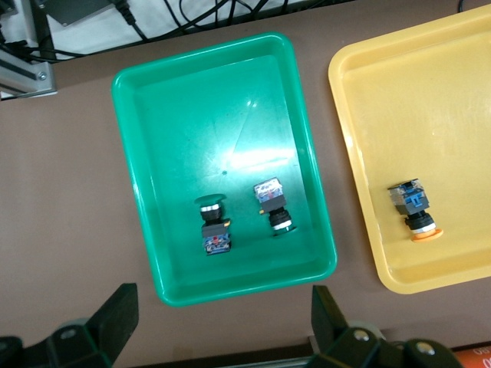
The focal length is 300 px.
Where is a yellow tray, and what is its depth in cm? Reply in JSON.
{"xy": [353, 130], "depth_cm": 38.2}
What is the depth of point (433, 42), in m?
0.387
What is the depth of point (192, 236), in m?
0.429
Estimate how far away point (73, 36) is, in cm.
42.9
